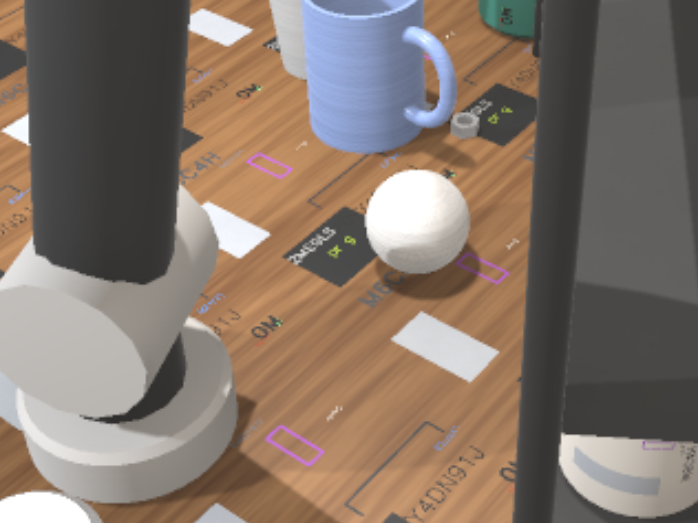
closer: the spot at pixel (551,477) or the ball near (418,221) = spot at pixel (551,477)
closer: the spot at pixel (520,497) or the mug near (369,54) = spot at pixel (520,497)
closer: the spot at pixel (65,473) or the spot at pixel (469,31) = spot at pixel (65,473)
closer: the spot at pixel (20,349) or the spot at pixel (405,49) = spot at pixel (20,349)
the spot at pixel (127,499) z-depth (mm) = 606
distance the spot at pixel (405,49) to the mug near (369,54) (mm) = 23
